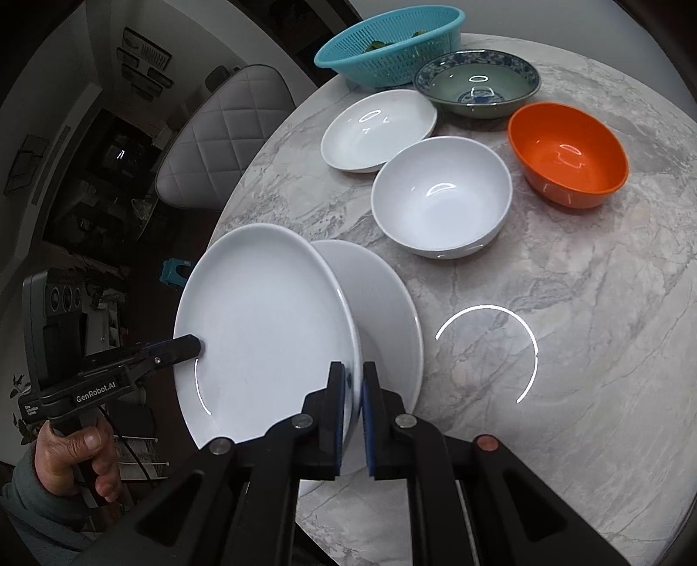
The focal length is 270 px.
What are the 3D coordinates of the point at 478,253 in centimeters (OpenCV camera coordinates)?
(10.4, -4.0, 19.6)

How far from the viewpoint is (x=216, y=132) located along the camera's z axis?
0.541m

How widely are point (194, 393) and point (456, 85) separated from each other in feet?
1.428

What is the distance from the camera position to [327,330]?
0.454ft

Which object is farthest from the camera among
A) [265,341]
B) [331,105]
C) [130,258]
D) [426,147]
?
[130,258]

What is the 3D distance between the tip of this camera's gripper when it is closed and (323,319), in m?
0.033

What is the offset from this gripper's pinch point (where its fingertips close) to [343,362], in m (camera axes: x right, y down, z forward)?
(-0.004, -0.007, 0.001)

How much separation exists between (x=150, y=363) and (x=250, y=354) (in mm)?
82

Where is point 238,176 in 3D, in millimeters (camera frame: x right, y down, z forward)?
(-303, -343, 625)

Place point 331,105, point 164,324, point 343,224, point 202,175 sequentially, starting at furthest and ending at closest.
point 164,324, point 202,175, point 331,105, point 343,224

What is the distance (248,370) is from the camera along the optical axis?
0.570 feet

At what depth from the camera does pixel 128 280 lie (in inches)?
121.84

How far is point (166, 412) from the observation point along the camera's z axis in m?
1.833

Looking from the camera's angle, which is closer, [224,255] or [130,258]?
[224,255]

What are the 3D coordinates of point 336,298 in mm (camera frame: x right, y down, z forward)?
(-6, -2, 126)

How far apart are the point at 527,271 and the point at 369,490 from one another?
0.221 meters

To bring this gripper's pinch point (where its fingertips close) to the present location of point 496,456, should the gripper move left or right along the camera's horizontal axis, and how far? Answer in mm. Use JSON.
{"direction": "right", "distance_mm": 41}

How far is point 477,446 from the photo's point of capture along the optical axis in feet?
0.212

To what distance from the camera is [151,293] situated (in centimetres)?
248.6

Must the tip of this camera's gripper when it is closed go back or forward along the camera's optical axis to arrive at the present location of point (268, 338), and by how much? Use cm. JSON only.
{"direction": "forward", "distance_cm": 3.6}

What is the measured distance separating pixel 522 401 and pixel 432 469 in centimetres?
14.2

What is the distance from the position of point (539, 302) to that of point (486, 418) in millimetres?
94

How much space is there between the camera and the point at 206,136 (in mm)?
533

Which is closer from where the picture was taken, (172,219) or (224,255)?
(224,255)

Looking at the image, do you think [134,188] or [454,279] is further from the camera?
[134,188]

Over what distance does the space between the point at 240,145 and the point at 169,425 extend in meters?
2.305

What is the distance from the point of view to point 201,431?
17.3cm
